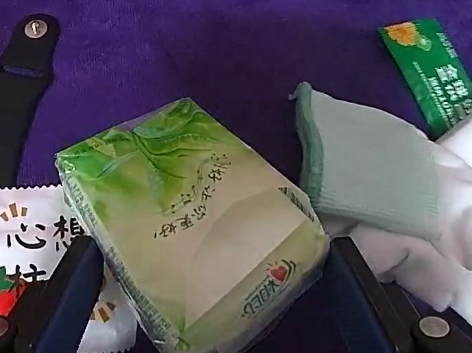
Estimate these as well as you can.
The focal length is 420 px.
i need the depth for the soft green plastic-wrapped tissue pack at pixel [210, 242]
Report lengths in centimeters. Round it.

10 centimeters

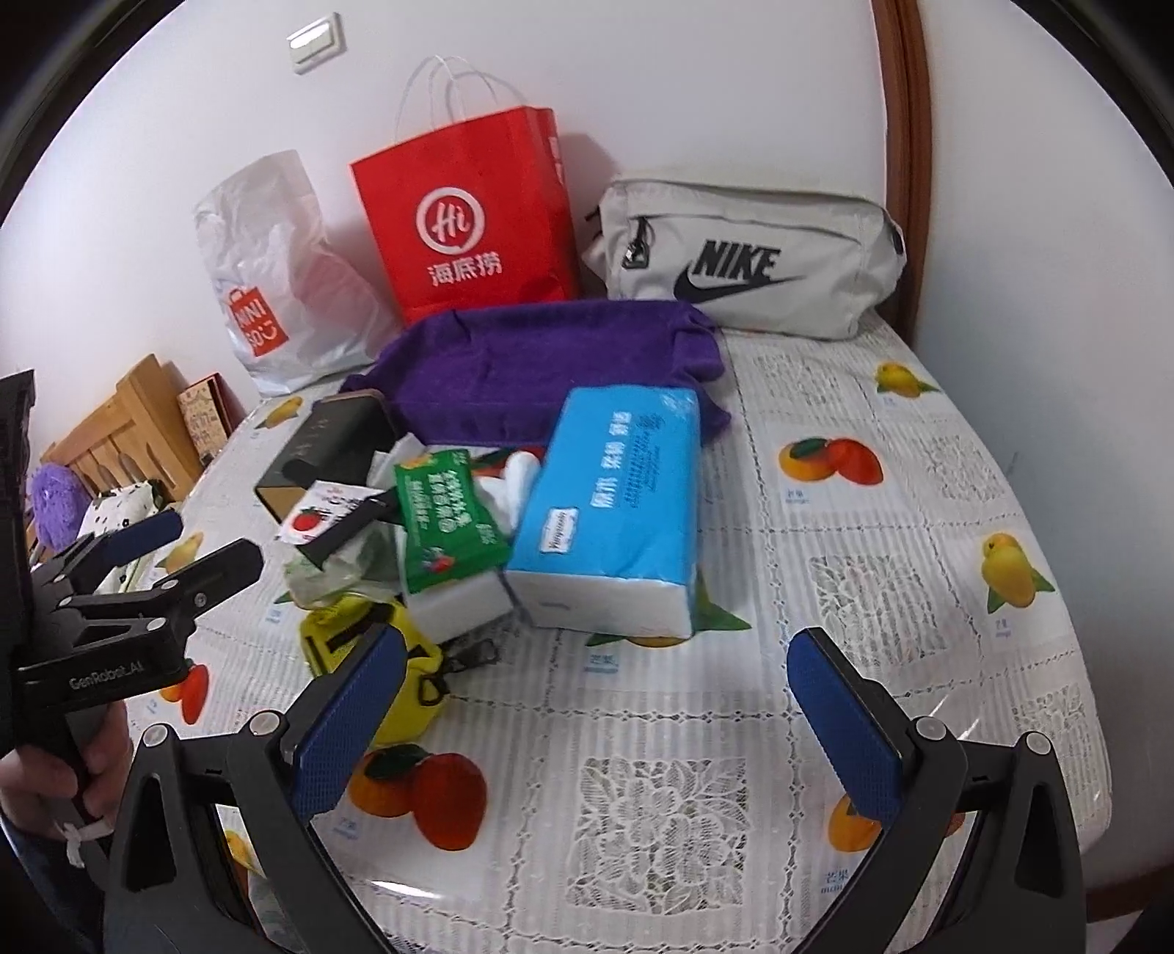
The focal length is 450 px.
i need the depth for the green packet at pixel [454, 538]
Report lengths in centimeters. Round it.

23 centimeters

